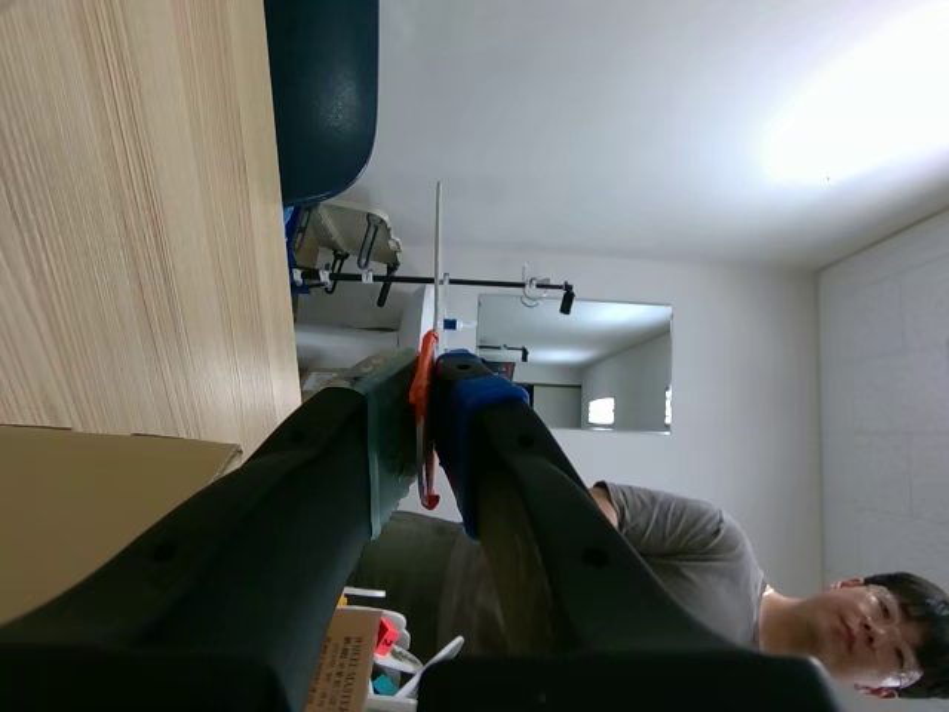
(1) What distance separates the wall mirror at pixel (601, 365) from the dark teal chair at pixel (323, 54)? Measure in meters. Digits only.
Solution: 2.663
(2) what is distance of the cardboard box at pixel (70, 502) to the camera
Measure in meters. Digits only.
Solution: 0.167
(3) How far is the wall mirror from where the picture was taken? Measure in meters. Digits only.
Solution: 3.030
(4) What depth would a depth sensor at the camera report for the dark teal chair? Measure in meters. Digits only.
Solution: 0.497
